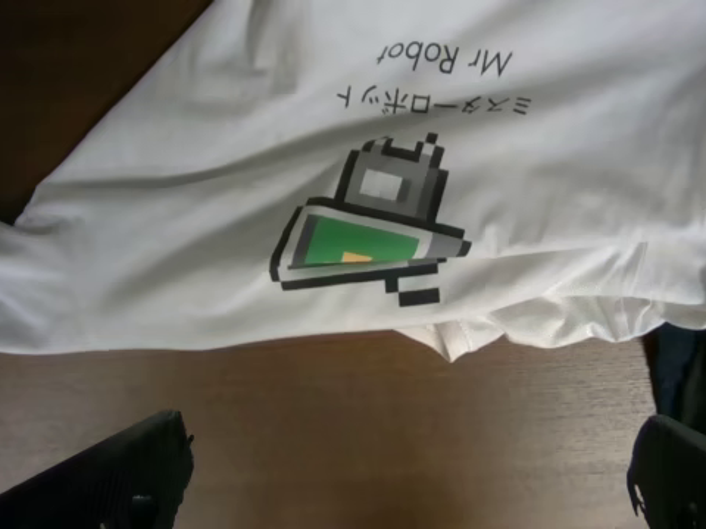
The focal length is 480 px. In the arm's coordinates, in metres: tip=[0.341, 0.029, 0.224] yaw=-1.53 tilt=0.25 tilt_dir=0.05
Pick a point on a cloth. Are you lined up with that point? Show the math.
Cloth: pixel (567, 168)
Where the gripper would land: (413, 264)
Offset right in the picture ≈ 0.089 m
Offset up in the picture ≈ 0.057 m
Picture right, in the arm's axes = (cos(yaw), sin(yaw)) = (cos(-1.53), sin(-1.53)) = (0.041, -0.999)
Picture up, in the arm's axes = (-sin(yaw), cos(yaw)) = (0.999, 0.041)
Move = offset right * picture right + offset up * picture up = 0.089 * (0.041, -0.999) + 0.057 * (0.999, 0.041) = (0.061, -0.087) m
New position = tip + move = (0.341, 0.029) + (0.061, -0.087) = (0.402, -0.058) m
Length of the move = sqrt(0.061^2 + (-0.087)^2) = 0.106 m
Lined up (within 0.02 m)? 0.106 >= 0.02, so no
